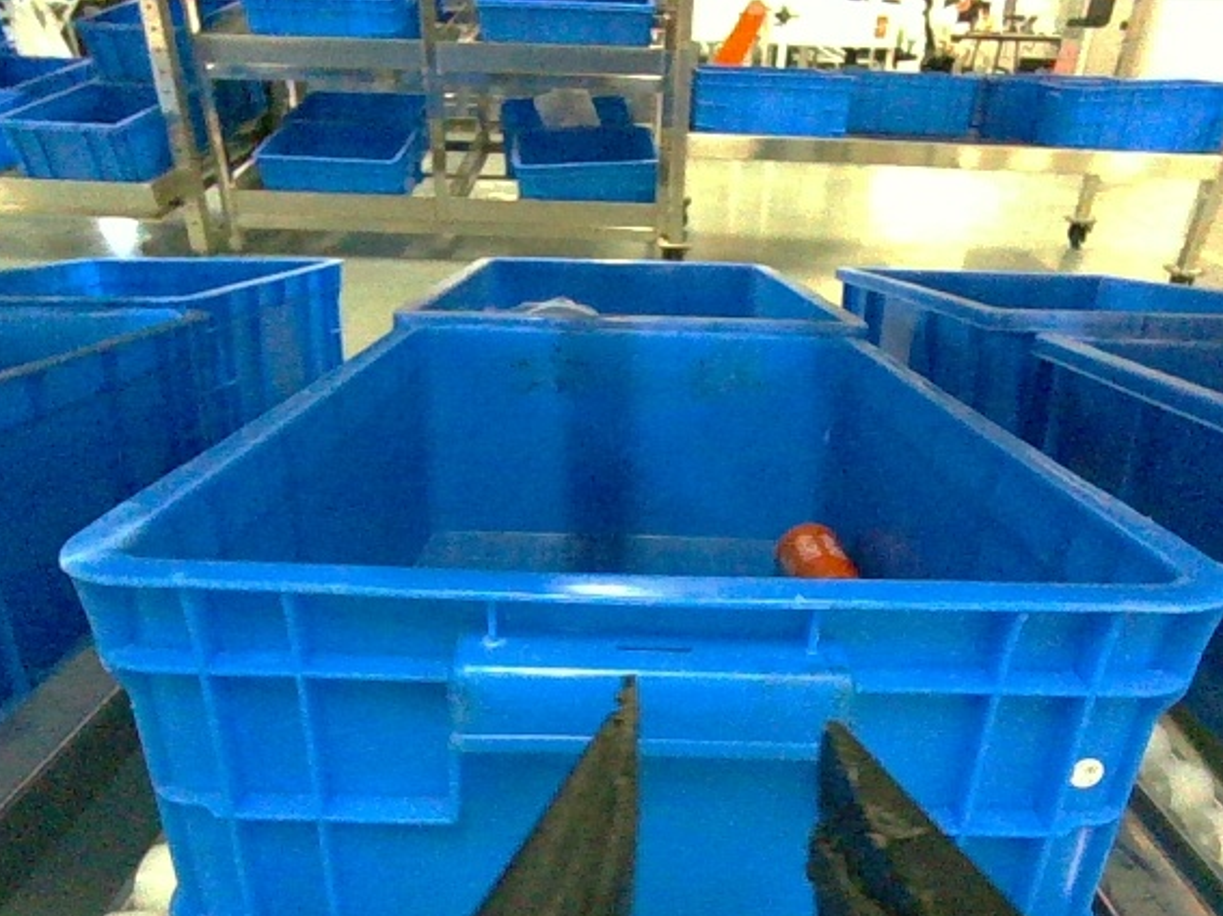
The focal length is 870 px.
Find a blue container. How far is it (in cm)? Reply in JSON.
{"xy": [372, 623], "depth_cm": 22.7}
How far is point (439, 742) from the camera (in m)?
0.243
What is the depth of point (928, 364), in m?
0.785
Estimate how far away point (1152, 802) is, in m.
0.402
